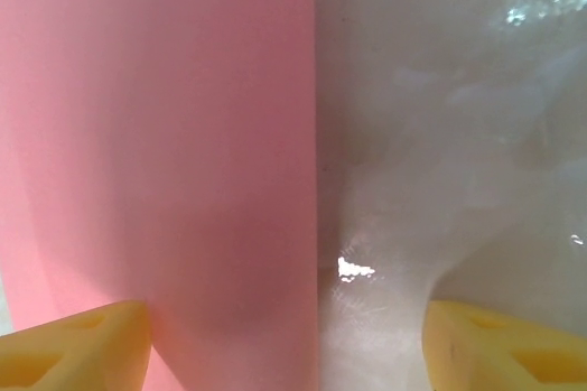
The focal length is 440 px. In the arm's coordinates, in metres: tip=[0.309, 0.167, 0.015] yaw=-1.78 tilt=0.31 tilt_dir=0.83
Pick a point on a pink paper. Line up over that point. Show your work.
Pink paper: pixel (126, 24)
Where the gripper would land: (296, 301)
Offset right in the picture ~ -0.036 m
Offset up in the picture ~ 0.060 m
Picture right, in the arm's axes = (cos(yaw), sin(yaw)) = (cos(-1.78), sin(-1.78)) = (-0.208, -0.978)
Picture up, in the arm's axes = (-sin(yaw), cos(yaw)) = (0.978, -0.208)
Move = offset right * picture right + offset up * picture up = -0.036 * (-0.208, -0.978) + 0.060 * (0.978, -0.208) = (0.066, 0.023) m
Goal = tip + move = (0.309, 0.167) + (0.066, 0.023) = (0.375, 0.190) m
Length of the move = sqrt(0.066**2 + 0.023**2) = 0.070 m
Lined up to begin with (within 0.02 m)? 0.070 >= 0.02, so no
